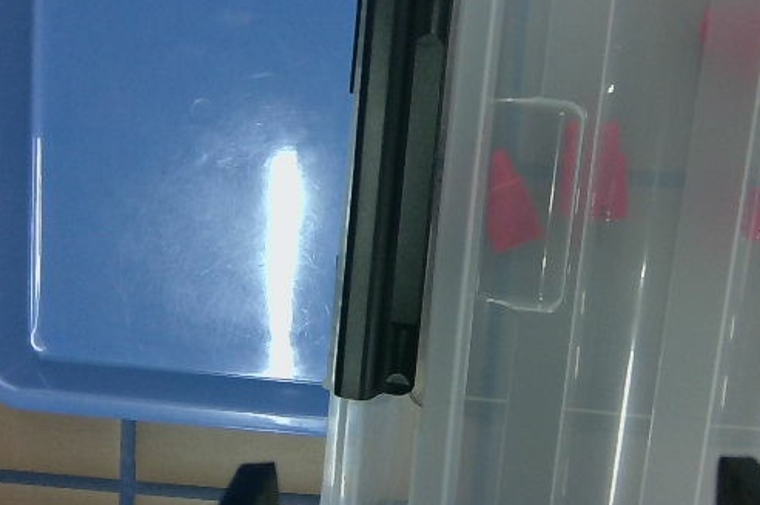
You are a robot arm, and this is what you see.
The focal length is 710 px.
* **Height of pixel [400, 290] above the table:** 17.0 cm
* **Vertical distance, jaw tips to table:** 30.1 cm
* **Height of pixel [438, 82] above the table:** 16.7 cm
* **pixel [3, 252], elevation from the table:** 1.9 cm
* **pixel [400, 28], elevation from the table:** 17.4 cm
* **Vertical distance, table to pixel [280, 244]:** 0.0 cm
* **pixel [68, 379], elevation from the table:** 1.5 cm
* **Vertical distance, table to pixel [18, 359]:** 1.5 cm
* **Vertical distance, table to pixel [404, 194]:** 17.0 cm
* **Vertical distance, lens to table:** 45.1 cm
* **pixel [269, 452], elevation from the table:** 0.0 cm
